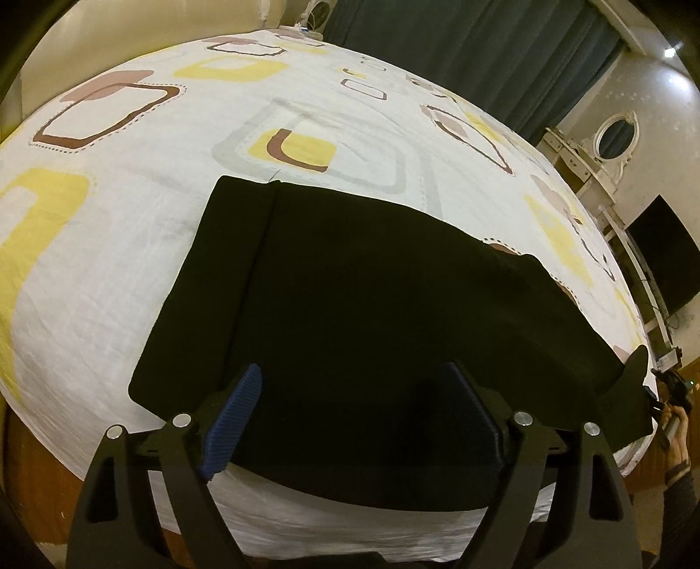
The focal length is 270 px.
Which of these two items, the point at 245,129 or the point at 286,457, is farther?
the point at 245,129

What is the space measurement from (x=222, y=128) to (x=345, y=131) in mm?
154

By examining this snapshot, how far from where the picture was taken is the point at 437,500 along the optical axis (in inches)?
3.91

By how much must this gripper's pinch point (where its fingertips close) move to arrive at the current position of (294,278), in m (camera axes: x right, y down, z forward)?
(-0.032, -0.042, 0.014)

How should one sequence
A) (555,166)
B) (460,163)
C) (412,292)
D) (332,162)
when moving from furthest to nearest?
(555,166), (460,163), (332,162), (412,292)

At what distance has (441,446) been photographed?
0.116 meters

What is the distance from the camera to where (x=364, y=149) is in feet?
0.937

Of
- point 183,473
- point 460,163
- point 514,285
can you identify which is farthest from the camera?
point 460,163

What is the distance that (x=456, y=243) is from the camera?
0.641 feet

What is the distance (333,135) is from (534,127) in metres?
3.092

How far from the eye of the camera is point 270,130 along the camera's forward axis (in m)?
0.251

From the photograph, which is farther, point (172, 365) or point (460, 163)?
point (460, 163)

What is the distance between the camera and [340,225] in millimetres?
168

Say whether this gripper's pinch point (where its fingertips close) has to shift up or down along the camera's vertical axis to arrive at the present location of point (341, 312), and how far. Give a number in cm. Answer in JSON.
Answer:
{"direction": "up", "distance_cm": 2.4}

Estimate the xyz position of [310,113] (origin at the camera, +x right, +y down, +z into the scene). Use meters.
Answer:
(-0.059, -0.247, 0.306)

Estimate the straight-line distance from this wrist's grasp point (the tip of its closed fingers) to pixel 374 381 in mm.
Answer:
15

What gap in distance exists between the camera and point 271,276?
0.466 ft

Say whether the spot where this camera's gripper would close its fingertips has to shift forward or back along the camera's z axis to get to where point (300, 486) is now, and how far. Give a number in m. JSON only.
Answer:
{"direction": "back", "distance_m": 0.037}

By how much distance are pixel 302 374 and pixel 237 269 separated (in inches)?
2.60

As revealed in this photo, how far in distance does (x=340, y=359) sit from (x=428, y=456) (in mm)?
69

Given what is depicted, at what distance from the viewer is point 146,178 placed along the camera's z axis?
159 millimetres

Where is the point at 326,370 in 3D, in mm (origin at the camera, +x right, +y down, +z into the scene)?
(-13, 38, 125)

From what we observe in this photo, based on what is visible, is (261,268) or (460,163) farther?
(460,163)

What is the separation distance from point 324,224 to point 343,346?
0.078 metres

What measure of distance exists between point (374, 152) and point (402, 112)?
252 millimetres

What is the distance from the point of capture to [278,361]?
0.398 feet

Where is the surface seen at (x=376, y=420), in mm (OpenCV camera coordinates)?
(11, 62, 118)
